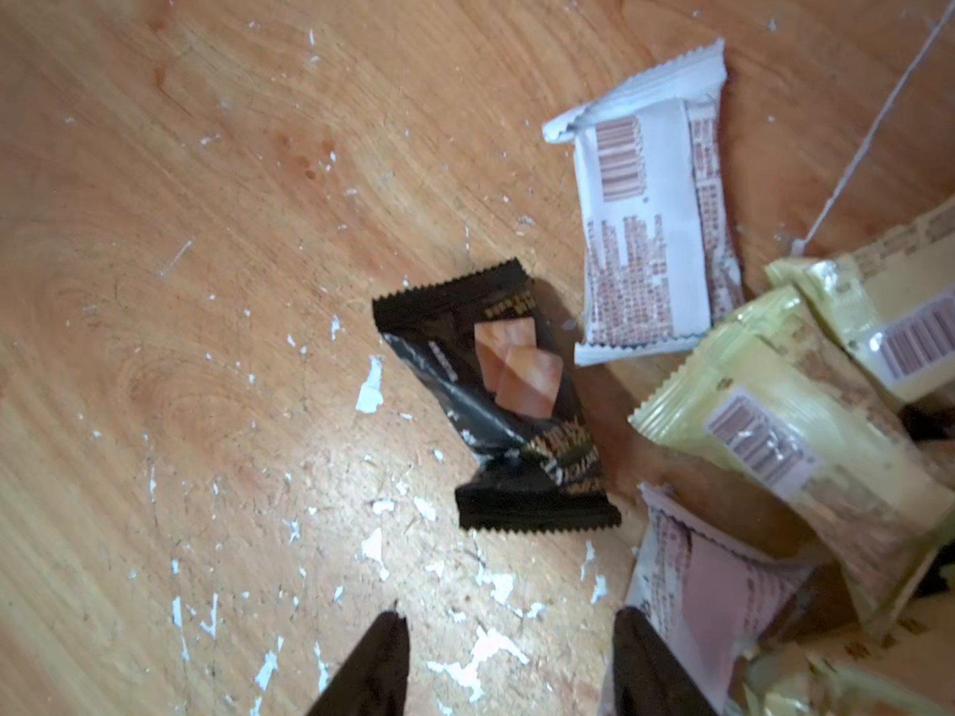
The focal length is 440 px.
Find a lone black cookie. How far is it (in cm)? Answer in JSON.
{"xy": [505, 408], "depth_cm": 11.8}
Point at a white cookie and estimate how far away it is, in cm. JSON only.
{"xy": [703, 592], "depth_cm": 11.5}
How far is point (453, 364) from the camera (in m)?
0.120
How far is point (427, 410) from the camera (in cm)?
15.4
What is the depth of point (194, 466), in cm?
17.0
